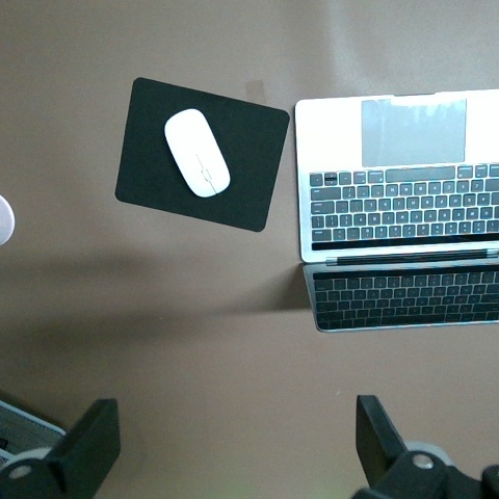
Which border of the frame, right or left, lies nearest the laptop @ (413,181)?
right
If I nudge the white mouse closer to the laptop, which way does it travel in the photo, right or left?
right
